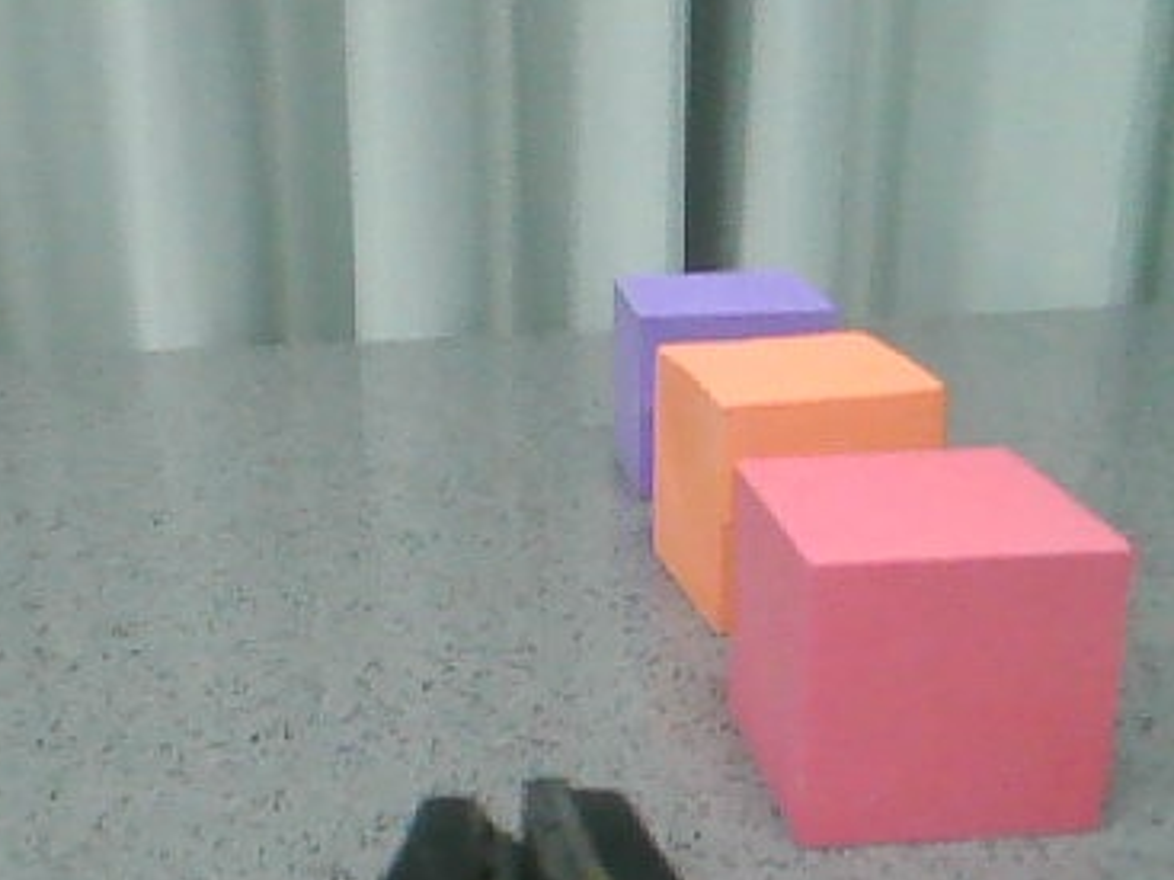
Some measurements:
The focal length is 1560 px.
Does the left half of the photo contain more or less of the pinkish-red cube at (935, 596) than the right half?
less
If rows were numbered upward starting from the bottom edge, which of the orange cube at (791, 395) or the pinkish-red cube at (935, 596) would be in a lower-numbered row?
the pinkish-red cube
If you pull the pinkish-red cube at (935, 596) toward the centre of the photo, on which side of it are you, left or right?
left
